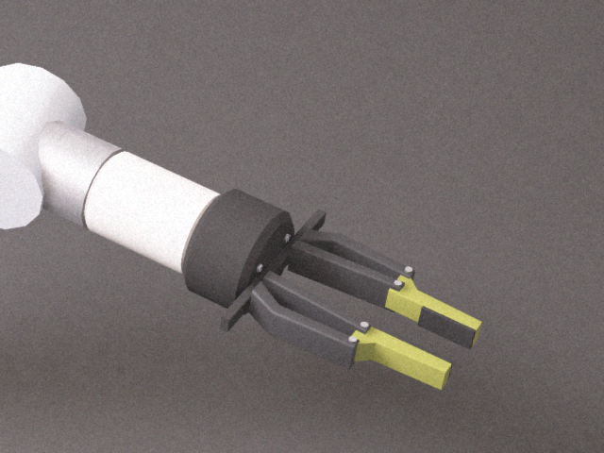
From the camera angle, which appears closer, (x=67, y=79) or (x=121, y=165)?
(x=121, y=165)

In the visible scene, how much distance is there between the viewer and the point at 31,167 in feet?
3.776

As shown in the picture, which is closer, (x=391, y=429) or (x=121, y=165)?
(x=121, y=165)

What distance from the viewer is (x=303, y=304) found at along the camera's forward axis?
3.647ft

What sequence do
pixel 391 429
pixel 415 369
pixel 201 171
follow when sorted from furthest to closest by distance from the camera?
1. pixel 201 171
2. pixel 391 429
3. pixel 415 369

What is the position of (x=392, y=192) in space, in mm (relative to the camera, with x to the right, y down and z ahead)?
(71, -27, 1496)

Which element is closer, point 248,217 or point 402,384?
point 248,217

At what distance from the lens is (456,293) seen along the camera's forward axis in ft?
4.648

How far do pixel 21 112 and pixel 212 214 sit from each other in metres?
0.142

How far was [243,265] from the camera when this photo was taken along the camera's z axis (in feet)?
3.644

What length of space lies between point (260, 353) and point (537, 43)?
0.432 metres

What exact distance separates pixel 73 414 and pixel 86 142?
0.243 meters

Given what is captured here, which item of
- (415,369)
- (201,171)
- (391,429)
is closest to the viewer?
(415,369)

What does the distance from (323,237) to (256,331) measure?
0.244 meters

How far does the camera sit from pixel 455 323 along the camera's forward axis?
1.115 metres

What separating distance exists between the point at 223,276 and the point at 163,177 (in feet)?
0.250

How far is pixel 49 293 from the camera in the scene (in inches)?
55.37

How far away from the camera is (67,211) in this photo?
1.162 m

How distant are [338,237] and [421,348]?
0.100 m

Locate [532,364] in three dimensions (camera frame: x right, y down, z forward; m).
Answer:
(0.165, 0.099, 1.366)

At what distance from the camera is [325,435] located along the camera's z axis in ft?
4.311

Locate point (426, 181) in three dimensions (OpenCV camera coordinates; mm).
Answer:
(98, -35, 1505)

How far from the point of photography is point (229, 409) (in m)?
1.329
